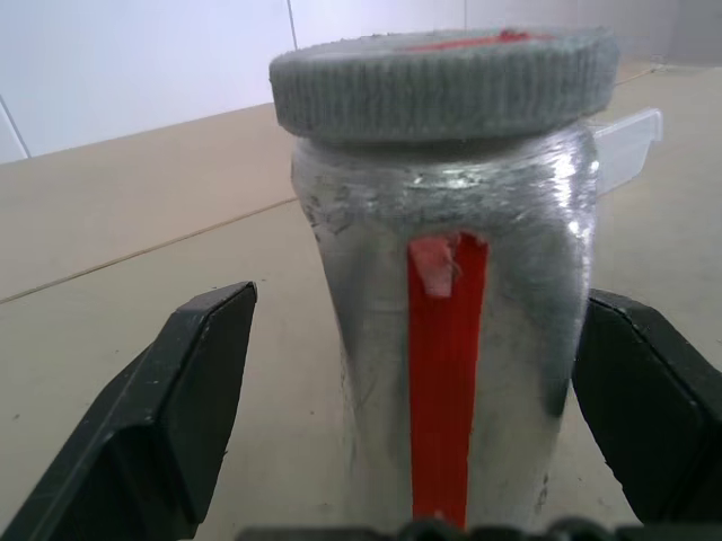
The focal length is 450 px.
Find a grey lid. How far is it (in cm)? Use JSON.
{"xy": [530, 98], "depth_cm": 5.0}
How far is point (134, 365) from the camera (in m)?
0.065
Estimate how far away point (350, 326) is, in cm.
6.8
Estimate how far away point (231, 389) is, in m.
0.082
